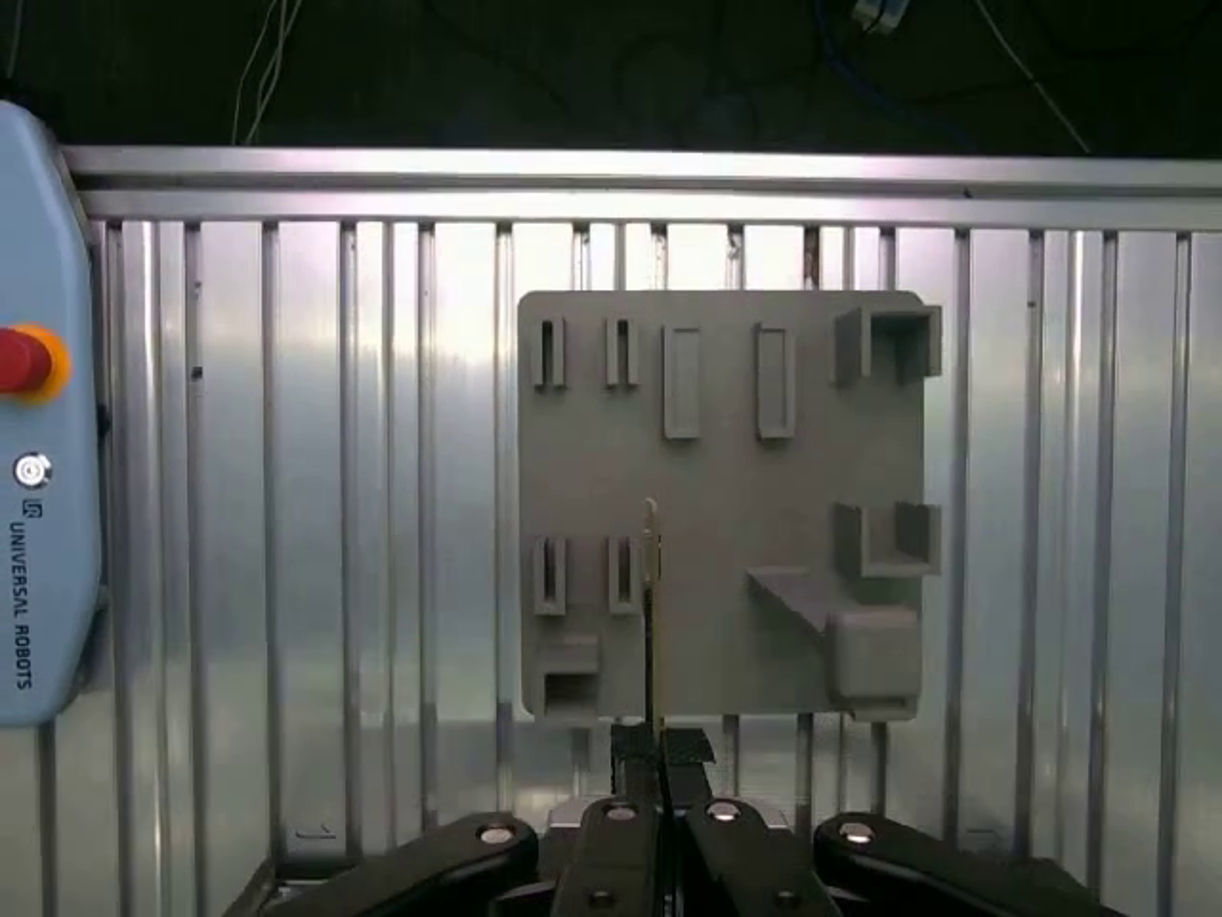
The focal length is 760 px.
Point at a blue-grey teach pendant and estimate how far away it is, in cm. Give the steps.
Location: (41, 421)
Endpoints: (51, 140), (51, 719)
Apparent size = 719 − 140 = 579 px
True size ≈ 27.7 cm
Depth = focal length × true size ÷ apparent size = 760 × 27.7 ÷ 579 = 36.4 cm
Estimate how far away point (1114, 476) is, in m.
0.399
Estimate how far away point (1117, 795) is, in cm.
40.3
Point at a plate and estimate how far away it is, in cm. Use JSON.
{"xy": [726, 480], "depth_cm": 38.6}
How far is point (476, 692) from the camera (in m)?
0.395
